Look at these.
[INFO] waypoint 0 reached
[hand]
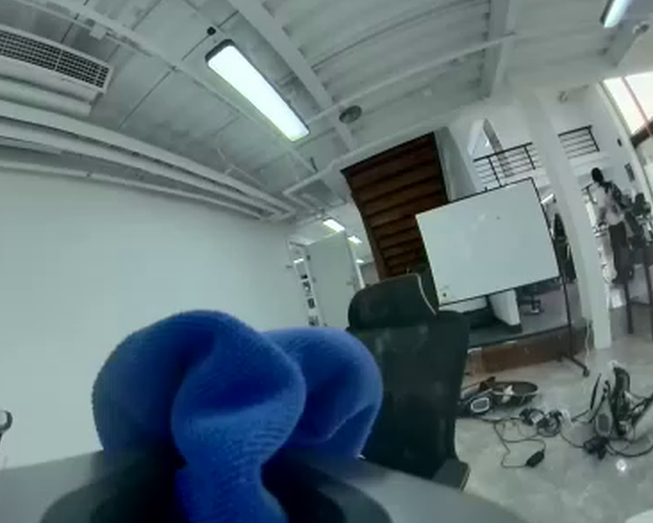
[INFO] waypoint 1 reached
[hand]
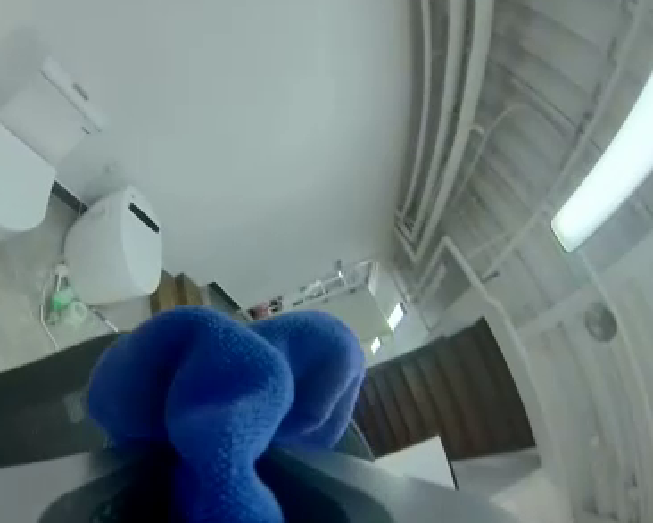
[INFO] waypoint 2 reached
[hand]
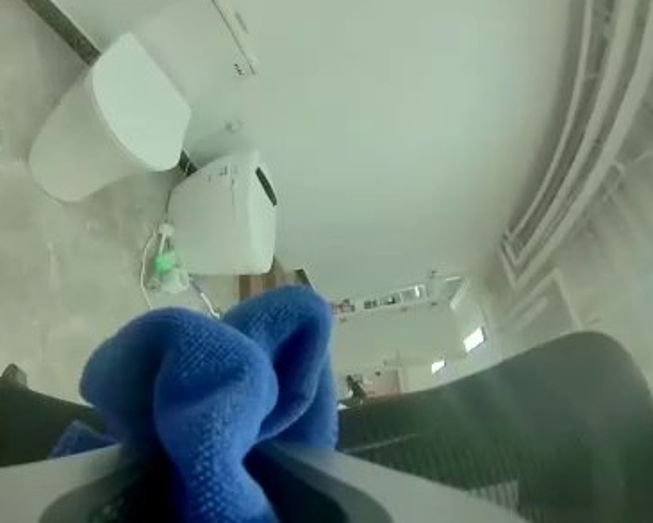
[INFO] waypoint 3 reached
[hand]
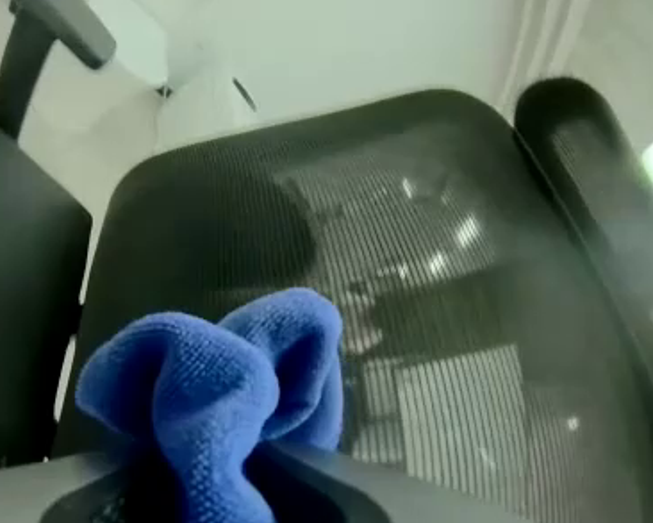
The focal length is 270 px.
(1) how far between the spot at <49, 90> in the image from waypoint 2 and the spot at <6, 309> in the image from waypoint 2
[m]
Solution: 0.87 m
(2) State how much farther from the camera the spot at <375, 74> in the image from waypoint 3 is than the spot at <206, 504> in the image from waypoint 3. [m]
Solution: 1.90 m
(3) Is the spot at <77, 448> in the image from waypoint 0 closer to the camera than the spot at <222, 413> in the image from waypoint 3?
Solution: no
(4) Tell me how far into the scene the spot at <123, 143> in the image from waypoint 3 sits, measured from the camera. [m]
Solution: 0.99 m
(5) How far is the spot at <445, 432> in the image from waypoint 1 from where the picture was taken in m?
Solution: 2.72 m
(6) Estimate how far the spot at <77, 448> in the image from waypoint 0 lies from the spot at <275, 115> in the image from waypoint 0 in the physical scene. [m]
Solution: 2.66 m
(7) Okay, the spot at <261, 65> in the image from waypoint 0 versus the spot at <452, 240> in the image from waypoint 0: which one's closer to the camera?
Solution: the spot at <261, 65> in the image from waypoint 0
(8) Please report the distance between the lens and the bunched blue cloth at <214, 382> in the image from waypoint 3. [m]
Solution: 0.06 m
